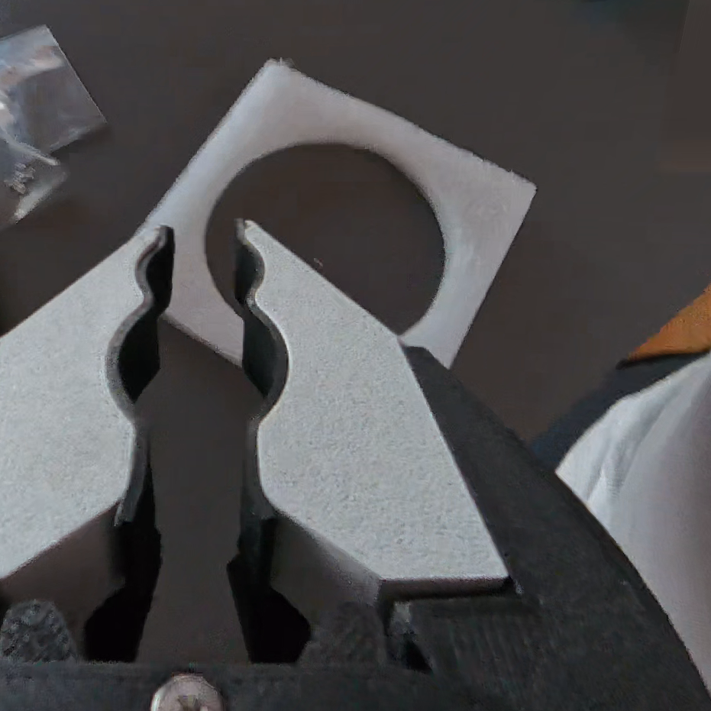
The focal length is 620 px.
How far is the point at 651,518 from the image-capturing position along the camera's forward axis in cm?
28.0

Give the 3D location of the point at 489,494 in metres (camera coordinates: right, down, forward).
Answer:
(0.014, 0.016, 0.081)

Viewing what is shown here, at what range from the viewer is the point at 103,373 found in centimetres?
8.5

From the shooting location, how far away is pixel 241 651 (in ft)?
0.627

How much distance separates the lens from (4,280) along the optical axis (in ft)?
0.672

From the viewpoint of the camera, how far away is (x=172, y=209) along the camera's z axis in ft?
0.717

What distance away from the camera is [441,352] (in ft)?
0.737

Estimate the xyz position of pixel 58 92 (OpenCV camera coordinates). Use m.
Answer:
(-0.126, -0.113, 0.230)

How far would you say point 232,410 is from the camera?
21.1 centimetres

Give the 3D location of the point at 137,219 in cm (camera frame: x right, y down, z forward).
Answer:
(-8.6, -5.4, 22.4)

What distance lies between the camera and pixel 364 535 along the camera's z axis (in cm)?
7.3

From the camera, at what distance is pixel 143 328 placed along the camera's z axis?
9.7 centimetres
